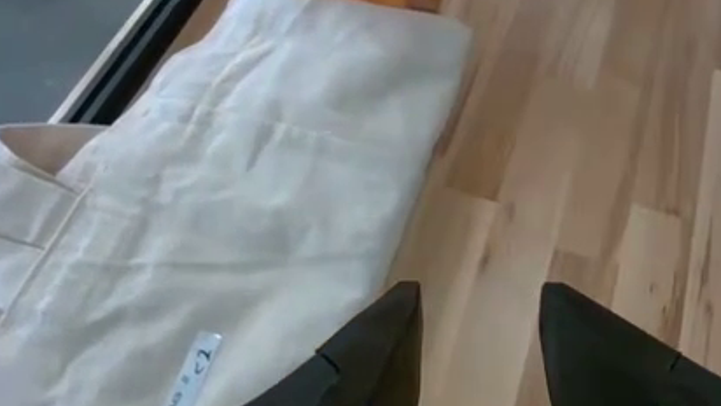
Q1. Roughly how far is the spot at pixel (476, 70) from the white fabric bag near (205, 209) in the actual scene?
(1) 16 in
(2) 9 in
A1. 2

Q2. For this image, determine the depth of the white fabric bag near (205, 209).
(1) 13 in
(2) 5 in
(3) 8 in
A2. 1

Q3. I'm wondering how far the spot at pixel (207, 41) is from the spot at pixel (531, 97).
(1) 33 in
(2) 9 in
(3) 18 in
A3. 2

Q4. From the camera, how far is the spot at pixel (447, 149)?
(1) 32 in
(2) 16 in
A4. 2

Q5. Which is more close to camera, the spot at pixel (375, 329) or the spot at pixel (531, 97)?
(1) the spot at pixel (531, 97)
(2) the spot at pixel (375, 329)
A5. 2

